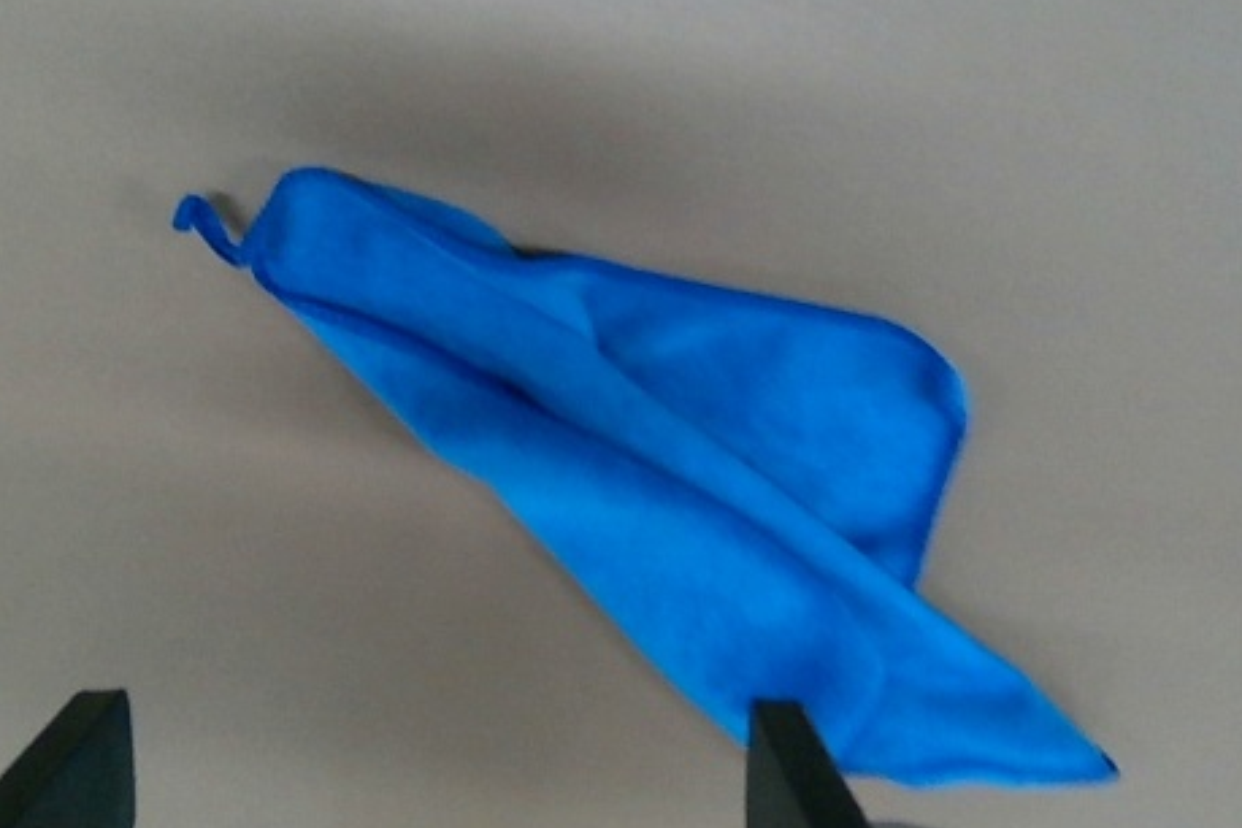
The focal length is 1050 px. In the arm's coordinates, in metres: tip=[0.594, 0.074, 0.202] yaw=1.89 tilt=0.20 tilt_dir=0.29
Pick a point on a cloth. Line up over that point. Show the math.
Cloth: pixel (731, 458)
Spot straight below the gripper: (482, 336)
Error right in the picture ≈ 0.085 m
Error up in the picture ≈ -0.045 m
Picture right, in the arm's axes = (cos(yaw), sin(yaw)) = (cos(1.89), sin(1.89)) = (-0.314, 0.949)
Picture up, in the arm's axes = (-sin(yaw), cos(yaw)) = (-0.949, -0.314)
Move = error right × picture right + error up × picture up = 0.085 × (-0.314, 0.949) + (-0.045) × (-0.949, -0.314) = (0.016, 0.095) m
Target = tip + move = (0.594, 0.074) + (0.016, 0.095) = (0.610, 0.169) m
Distance to move = √(0.016² + 0.095²) = 0.096 m
Lined up already (within 0.02 m)? 0.096 ≥ 0.02, so no
